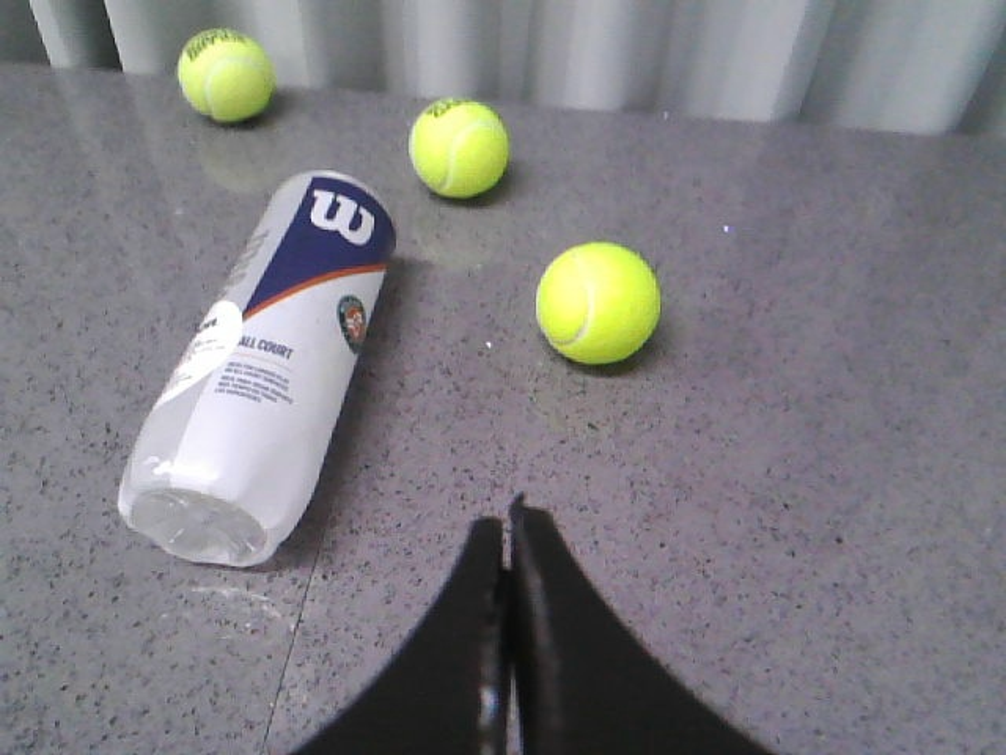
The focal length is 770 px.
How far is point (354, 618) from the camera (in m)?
0.325
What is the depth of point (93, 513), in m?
0.354
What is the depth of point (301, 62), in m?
0.645
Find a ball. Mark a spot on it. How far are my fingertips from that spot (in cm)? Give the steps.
Where the fingertips would meet: pixel (517, 571), depth: about 11.7 cm
Ball: pixel (599, 290), depth: about 39.7 cm
Forward = object depth - fingertip depth = 39.7 - 11.7 = 28.0 cm
Right of the fingertips: about 4.9 cm
Down from the fingertips: about -6.7 cm
Total distance = sqrt(forward^2 + right^2 + down^2) = sqrt(28.0^2 + 4.9^2 + (-6.7)^2) = 29.2 cm
